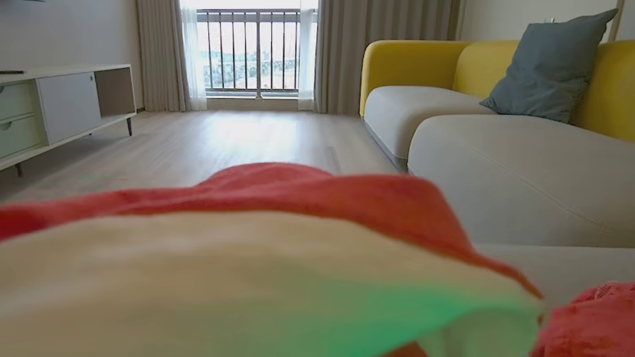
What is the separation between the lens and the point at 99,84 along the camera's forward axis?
6.658 ft

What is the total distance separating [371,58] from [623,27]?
144.8cm

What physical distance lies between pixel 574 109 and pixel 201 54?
295.9 cm

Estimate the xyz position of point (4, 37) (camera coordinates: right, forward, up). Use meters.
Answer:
(-1.579, 1.700, 0.711)

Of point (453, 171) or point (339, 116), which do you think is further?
point (339, 116)

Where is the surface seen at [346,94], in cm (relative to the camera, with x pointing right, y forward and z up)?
(26.4, 351.6, 77.0)

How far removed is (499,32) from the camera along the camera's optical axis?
2.65 m

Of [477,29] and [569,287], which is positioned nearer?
[569,287]

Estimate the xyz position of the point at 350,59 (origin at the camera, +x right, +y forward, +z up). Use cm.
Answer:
(29.3, 342.2, 106.9)

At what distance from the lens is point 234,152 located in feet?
7.26

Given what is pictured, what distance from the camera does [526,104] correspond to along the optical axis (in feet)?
5.11

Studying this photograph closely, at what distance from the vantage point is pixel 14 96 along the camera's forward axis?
4.649 feet

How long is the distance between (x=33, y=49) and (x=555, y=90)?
2.52 metres

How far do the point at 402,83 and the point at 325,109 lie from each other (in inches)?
38.73

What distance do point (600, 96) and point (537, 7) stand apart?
1.14 metres

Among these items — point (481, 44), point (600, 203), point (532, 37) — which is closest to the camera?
point (600, 203)

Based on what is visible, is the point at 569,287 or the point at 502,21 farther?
the point at 502,21

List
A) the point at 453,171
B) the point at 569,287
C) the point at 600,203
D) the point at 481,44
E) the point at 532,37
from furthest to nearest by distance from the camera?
the point at 481,44 → the point at 532,37 → the point at 453,171 → the point at 600,203 → the point at 569,287

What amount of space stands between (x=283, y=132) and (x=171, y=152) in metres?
0.85

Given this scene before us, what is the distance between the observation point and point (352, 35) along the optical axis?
335.5 centimetres

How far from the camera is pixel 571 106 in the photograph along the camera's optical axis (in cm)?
141.1

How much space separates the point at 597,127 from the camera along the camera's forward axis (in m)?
1.37

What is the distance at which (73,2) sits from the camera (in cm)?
223.4
